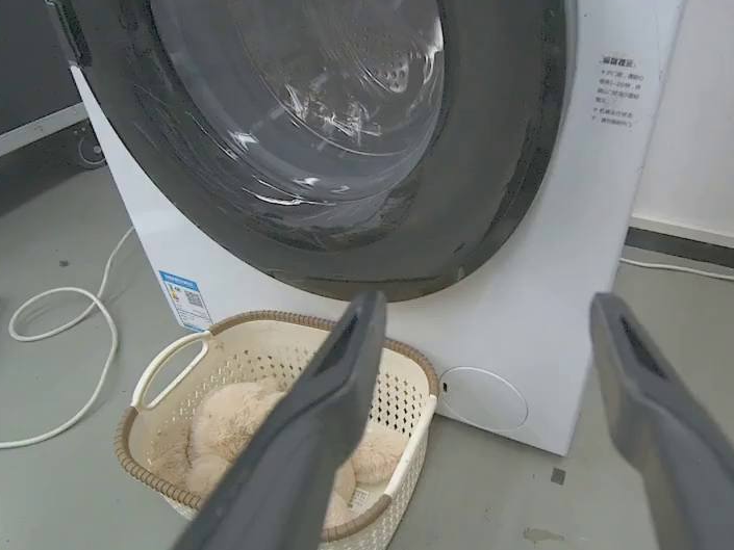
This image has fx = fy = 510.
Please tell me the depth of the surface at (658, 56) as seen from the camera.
12.0 inches
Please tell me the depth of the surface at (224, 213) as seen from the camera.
22.6 inches
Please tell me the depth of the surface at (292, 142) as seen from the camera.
22.1 inches
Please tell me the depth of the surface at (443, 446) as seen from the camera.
26.2 inches
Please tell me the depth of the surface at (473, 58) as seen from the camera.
13.4 inches
